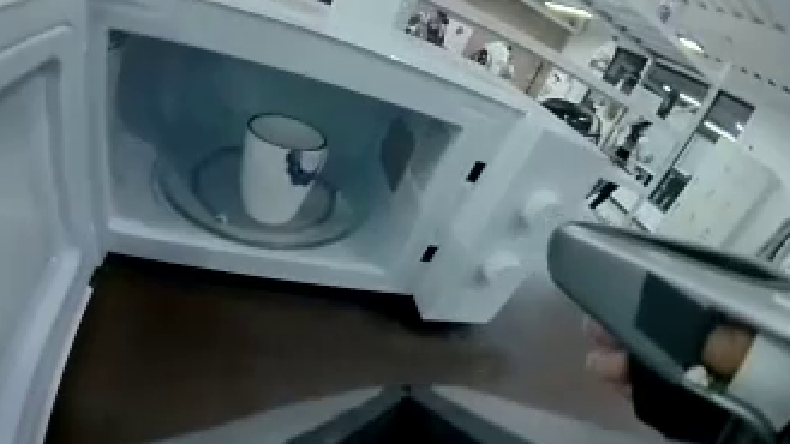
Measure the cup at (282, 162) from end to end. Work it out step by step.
True span ≈ 10.3 cm
Opposite edges: (269, 223), (292, 117)
Apparent span = √((292 − 269)² + (223 − 117)²) = 108 px
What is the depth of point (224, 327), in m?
0.283
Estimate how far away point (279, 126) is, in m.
0.324
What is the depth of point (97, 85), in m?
0.190
